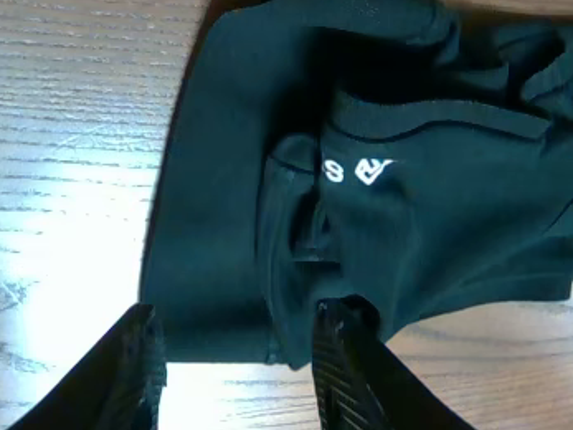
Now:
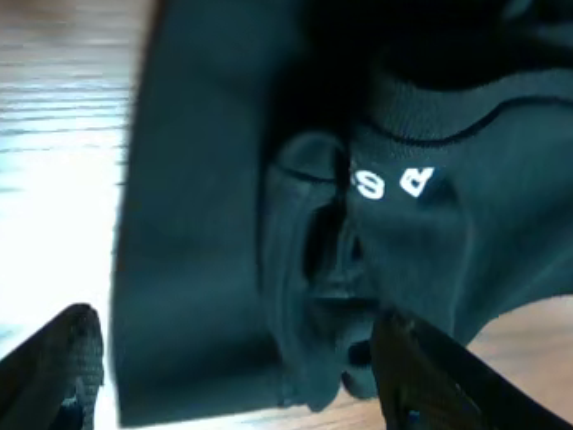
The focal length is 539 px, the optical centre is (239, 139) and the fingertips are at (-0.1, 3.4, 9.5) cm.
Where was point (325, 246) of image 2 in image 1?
[304, 223]
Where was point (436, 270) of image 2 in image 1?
[386, 248]
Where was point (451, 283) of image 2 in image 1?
[398, 261]
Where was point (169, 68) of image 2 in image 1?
[201, 84]
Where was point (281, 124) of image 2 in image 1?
[279, 130]
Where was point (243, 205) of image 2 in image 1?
[247, 191]
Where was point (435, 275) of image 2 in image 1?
[385, 252]
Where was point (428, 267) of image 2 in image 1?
[379, 244]
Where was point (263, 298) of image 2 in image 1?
[258, 265]
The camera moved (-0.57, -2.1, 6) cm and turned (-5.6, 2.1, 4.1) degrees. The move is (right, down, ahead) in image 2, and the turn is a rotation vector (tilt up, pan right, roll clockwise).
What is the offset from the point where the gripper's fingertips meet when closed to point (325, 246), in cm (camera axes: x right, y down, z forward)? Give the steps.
Same point in image 1: (304, 223)
Lens distortion: small
Corrected for the turn = (304, 223) rotated by (5.6, -2.1, -4.1) degrees = (287, 165)
Shift in y = 165 − 246 = -81 px
Pixels from centre = 165 − 139 = 26 px
Depth = (focal length × move down − pixels from centre × move ahead) / shift = (539 × (-2.1) − 26 × 6) / (-81) = (-1131.9 − 156) / (-81) = -1287.9 / (-81) = 15.9 cm
Right of the camera = (x − centre x) × depth / focal length = (325 − 239) × 15.9 / 539 = 2.5 cm
Down from the camera = (y − centre y) × depth / focal length = (246 − 139) × 15.9 / 539 = 3.2 cm
Offset = (right, down, depth) − fingertips = (2.5, 3.2, 15.9) − (-0.1, 3.4, 9.5) = (2.6, -0.2, 6.4) cm
Would the fingertips close on that exact spot? no
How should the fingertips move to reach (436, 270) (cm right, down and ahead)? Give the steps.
Same point in image 1: (386, 248)
Lens distortion: small
Corrected for the turn = (386, 248) rotated by (5.6, -2.1, -4.1) degrees = (368, 184)
Shift in y = 184 − 270 = -86 px
Pixels from centre = 184 − 139 = 45 px
Depth = (focal length × move down − pixels from centre × move ahead) / shift = (539 × (-2.1) − 45 × 6) / (-86) = (-1131.9 − 270) / (-86) = -1401.9 / (-86) = 16.3 cm
Right of the camera = (x − centre x) × depth / focal length = (436 − 239) × 16.3 / 539 = 6.0 cm
Down from the camera = (y − centre y) × depth / focal length = (270 − 139) × 16.3 / 539 = 4.0 cm
Offset = (right, down, depth) − fingertips = (6.0, 4.0, 16.3) − (-0.1, 3.4, 9.5) = (6.1, 0.6, 6.8) cm
Would the fingertips close on that exact spot? no
